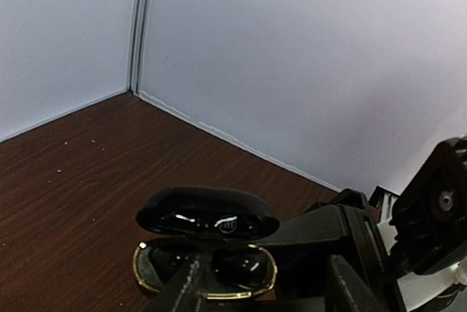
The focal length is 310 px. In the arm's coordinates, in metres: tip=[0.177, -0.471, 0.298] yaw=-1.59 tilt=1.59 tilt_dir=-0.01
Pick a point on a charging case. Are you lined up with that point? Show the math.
Charging case: at (208, 213)
Going straight down, the gripper lands at: (257, 289)
Error right in the picture ≈ -0.023 m
Error up in the picture ≈ 0.016 m
Picture right, in the arm's axes = (cos(yaw), sin(yaw)) = (cos(-1.59), sin(-1.59)) = (-0.019, -1.000)
Picture up, in the arm's axes = (-sin(yaw), cos(yaw)) = (1.000, -0.019)
Move = error right × picture right + error up × picture up = -0.023 × (-0.019, -1.000) + 0.016 × (1.000, -0.019) = (0.016, 0.023) m
New position = tip + move = (0.177, -0.471) + (0.016, 0.023) = (0.193, -0.448) m
Length of the move = √(0.016² + 0.023²) = 0.028 m
Lined up (within 0.02 m)? 0.028 ≥ 0.02, so no
